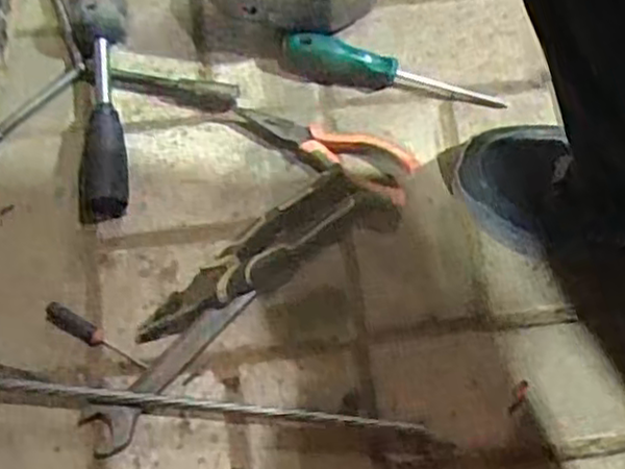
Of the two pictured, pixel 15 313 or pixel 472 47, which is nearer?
pixel 15 313

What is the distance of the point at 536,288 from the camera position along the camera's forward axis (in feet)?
1.969

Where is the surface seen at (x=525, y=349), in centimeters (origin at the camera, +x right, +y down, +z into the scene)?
(16.3, 8.8, 58.8)

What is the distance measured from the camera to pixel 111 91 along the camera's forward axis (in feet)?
2.088

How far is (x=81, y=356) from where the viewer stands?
57.7 cm

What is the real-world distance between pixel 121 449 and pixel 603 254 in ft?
1.211

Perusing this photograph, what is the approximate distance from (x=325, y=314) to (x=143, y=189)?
6.84 inches

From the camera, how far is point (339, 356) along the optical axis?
58.5 centimetres

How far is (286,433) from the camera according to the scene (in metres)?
0.562

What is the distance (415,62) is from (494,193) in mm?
147

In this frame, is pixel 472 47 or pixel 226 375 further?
pixel 472 47

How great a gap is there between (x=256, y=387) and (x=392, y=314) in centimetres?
11.7

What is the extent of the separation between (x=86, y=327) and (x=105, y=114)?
0.537 feet

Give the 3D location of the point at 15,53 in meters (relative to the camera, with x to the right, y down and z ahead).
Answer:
(-0.245, -0.149, 0.647)

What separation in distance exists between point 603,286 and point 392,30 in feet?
0.897

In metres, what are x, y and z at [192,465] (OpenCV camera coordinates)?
(-0.086, 0.165, 0.558)

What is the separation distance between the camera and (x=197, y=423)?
56.3 centimetres

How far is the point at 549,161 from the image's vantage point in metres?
0.568

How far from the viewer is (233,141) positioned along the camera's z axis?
2.055 ft

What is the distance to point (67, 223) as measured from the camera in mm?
605
